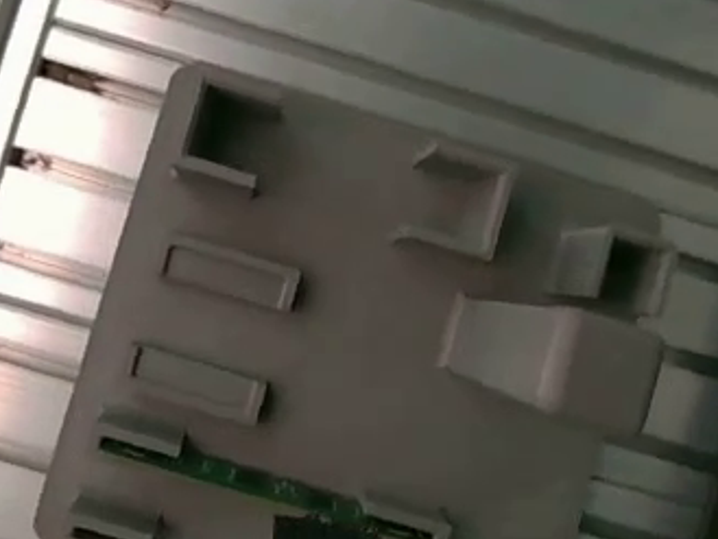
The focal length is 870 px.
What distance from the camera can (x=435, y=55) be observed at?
37.3 cm

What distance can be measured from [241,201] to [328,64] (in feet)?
0.232

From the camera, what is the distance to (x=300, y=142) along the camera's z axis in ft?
1.178

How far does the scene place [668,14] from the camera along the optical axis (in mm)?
386

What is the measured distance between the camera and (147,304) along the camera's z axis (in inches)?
13.76

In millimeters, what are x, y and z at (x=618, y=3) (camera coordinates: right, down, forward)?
(112, -116, 383)

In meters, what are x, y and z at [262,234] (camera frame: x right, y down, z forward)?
(-0.040, -0.015, 0.357)

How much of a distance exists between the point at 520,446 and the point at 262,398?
0.111 m

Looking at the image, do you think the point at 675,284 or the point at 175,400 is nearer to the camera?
the point at 175,400

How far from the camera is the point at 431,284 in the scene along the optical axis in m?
0.366

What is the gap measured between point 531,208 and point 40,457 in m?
0.231

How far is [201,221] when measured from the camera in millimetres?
353

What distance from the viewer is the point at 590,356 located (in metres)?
0.232

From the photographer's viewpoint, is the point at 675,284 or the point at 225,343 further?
the point at 675,284

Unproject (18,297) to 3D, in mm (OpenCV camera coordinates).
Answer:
(-143, 12, 351)

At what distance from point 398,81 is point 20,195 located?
16.7cm

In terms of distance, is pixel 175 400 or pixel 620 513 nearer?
pixel 175 400

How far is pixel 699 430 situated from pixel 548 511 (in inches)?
2.95

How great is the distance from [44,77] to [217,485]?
0.185 m

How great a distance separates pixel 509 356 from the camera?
0.901 ft

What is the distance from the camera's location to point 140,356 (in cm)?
34.1
